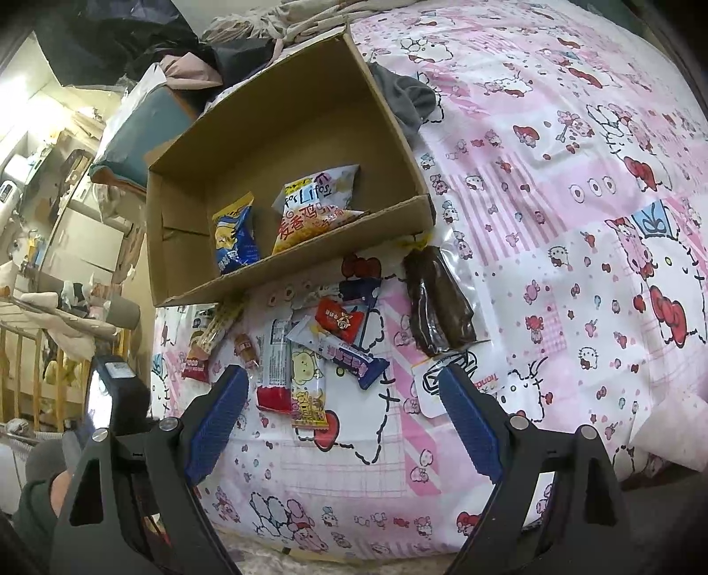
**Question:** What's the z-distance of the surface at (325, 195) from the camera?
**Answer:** 22.5 centimetres

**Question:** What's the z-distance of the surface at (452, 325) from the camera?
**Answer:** 19.2 centimetres

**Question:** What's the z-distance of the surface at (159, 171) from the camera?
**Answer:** 26.3 centimetres

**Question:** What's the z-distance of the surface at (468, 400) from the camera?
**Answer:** 8.3 centimetres

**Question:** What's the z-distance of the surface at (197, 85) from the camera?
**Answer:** 63.1 centimetres

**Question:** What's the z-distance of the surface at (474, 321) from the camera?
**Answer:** 19.0 centimetres

